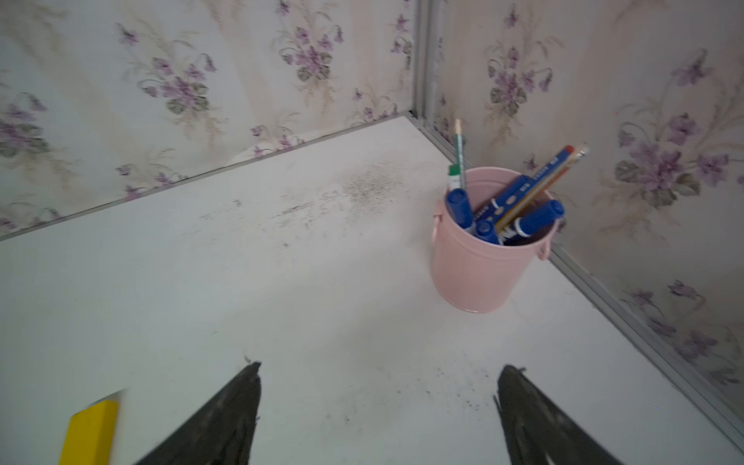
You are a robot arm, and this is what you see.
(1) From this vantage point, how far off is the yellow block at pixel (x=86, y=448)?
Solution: I'd say 225 millimetres.
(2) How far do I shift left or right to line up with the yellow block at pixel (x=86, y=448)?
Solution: Close to 253 millimetres to the left.
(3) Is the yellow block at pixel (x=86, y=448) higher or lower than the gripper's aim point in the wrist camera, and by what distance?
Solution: About 169 millimetres down.
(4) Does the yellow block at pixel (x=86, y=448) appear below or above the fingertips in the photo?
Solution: The yellow block at pixel (x=86, y=448) appears below the fingertips in the photo.
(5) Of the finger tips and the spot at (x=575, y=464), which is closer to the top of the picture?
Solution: The finger tips are nearer the top of the picture than the spot at (x=575, y=464).
